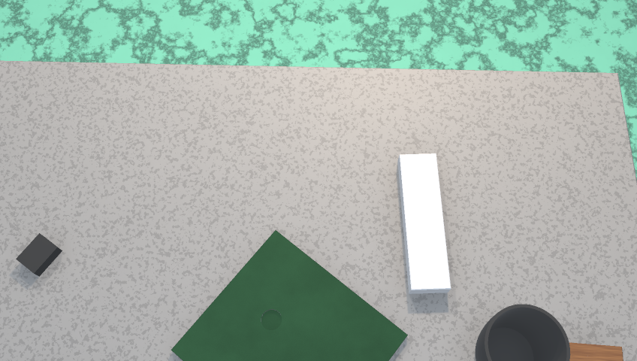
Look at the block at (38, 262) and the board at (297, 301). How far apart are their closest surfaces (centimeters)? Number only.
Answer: 16.8
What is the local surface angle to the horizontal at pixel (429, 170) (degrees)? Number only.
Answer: 0
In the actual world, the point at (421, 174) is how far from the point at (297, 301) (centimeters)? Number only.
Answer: 19.7
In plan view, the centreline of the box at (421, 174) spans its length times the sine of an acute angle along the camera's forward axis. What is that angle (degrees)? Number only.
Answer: 88
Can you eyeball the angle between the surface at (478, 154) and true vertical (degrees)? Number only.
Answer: 90
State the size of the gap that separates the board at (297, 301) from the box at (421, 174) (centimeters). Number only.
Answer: 3.7
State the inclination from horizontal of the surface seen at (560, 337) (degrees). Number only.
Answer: 88
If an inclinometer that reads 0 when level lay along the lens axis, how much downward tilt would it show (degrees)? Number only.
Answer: 68
